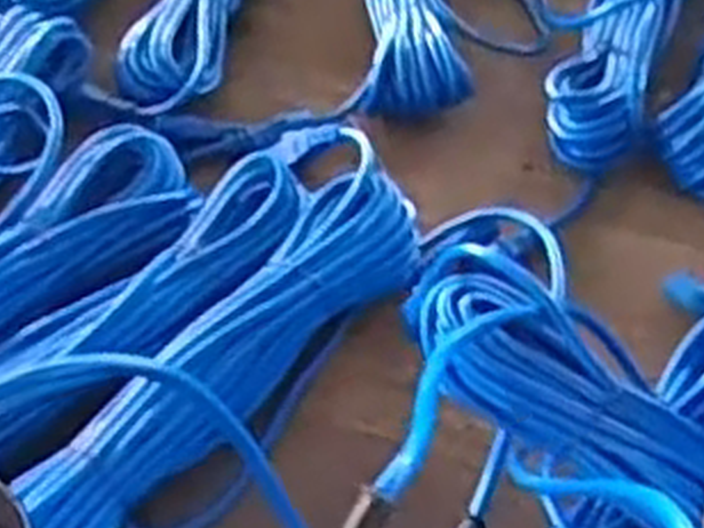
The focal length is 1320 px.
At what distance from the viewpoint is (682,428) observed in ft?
2.21

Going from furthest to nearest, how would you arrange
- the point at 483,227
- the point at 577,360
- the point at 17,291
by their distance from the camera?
the point at 483,227
the point at 17,291
the point at 577,360

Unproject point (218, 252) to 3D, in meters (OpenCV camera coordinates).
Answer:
(-0.082, -0.007, 0.810)

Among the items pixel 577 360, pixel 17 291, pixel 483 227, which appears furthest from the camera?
pixel 483 227

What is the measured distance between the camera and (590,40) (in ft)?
3.18

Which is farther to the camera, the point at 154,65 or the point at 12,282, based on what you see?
the point at 154,65

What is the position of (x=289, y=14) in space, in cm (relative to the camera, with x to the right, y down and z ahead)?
(-5.0, -19.8, 105.0)

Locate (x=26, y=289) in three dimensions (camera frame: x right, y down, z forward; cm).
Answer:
(-19.3, 1.5, 77.5)

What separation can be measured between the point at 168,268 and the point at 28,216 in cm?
9.8

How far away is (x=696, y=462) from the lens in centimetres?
66.2

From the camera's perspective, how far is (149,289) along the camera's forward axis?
0.79m

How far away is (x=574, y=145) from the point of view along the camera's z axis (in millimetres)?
906

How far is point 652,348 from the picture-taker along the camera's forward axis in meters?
0.83

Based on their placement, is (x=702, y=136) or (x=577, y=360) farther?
(x=702, y=136)

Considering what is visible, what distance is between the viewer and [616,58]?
93.6 cm

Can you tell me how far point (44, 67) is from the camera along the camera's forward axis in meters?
0.93

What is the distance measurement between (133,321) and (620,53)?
0.40 meters

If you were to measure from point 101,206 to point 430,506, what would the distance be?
10.78 inches

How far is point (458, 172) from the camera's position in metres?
0.94

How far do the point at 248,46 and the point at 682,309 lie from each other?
41.3 centimetres

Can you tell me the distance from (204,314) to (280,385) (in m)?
0.06

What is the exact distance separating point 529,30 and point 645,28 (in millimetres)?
92
